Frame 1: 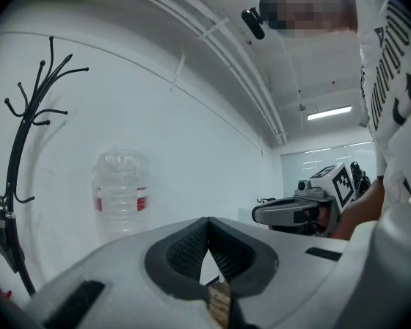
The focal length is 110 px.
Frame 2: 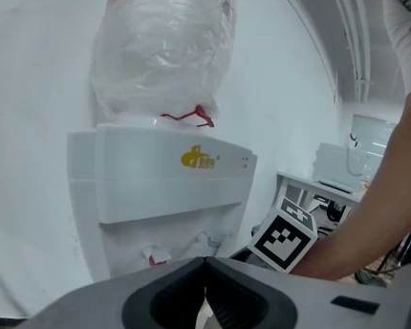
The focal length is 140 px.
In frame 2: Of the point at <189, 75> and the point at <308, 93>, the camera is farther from the point at <308, 93>.
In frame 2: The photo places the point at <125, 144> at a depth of 144 millimetres.
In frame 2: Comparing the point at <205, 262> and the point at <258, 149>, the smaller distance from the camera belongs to the point at <205, 262>.
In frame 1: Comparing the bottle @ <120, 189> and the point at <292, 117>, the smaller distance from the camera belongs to the bottle @ <120, 189>.
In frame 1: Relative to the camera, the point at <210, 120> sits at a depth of 1300 millimetres.
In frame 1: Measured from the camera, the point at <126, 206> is 385 millimetres away.
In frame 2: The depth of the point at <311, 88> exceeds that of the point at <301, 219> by 985 millimetres.
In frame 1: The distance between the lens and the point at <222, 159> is 1372 millimetres.
